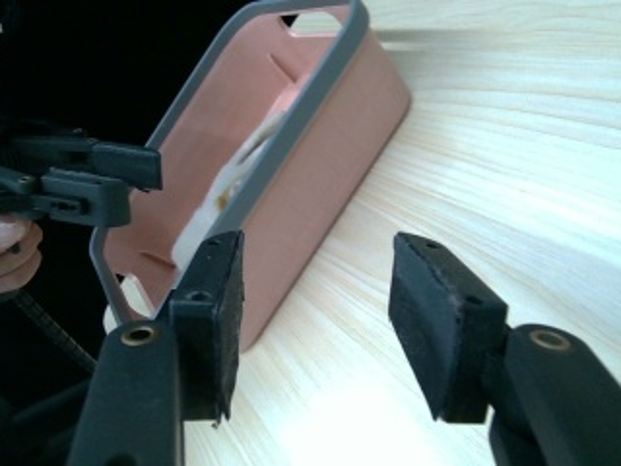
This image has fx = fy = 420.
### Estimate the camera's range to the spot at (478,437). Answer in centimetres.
19.8

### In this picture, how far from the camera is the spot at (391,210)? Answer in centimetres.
28.9

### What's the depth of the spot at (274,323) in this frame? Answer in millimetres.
310

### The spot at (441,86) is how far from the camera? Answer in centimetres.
30.9

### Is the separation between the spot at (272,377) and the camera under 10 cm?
no

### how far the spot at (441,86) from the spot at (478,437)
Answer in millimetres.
228

